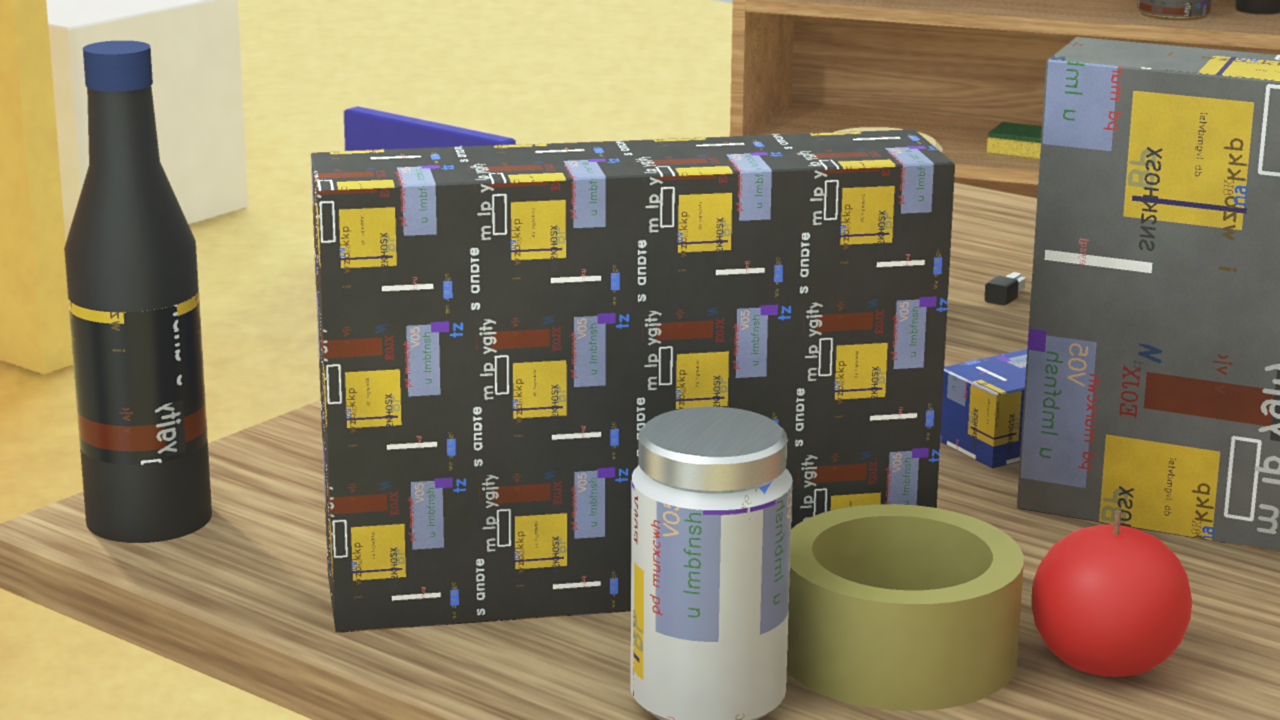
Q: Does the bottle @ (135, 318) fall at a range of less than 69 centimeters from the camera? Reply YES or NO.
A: NO
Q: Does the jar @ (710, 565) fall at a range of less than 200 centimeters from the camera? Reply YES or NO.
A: YES
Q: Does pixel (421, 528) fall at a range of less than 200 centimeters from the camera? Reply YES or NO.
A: YES
